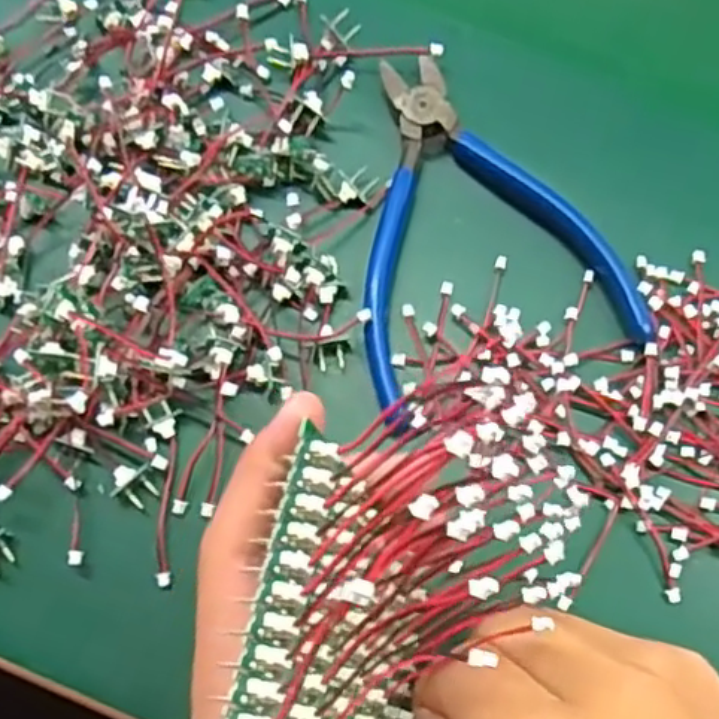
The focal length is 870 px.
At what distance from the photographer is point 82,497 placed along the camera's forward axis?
313mm

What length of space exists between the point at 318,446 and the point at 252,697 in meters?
0.062

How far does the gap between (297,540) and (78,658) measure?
0.149 metres

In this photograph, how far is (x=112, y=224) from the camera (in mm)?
332

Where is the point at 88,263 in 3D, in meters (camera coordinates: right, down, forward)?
(-0.098, -0.034, 0.336)

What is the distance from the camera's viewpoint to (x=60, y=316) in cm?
32.1

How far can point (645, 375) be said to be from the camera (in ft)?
1.015

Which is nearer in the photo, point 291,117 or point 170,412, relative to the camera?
point 170,412

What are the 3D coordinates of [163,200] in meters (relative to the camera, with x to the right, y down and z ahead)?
(-0.070, -0.056, 0.335)

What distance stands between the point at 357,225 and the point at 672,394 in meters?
0.134

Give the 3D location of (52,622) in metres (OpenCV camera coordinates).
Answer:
(-0.108, 0.093, 0.306)

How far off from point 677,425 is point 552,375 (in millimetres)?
48

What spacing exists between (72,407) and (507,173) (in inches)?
7.15

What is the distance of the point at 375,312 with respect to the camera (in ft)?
1.048

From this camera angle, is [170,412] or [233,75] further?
[233,75]

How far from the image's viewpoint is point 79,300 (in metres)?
0.325

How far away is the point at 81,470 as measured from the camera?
1.033 ft

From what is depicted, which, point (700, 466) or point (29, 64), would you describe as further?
point (29, 64)

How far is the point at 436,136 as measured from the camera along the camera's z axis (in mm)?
353

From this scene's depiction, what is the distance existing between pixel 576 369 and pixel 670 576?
82mm

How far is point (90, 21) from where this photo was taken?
382mm
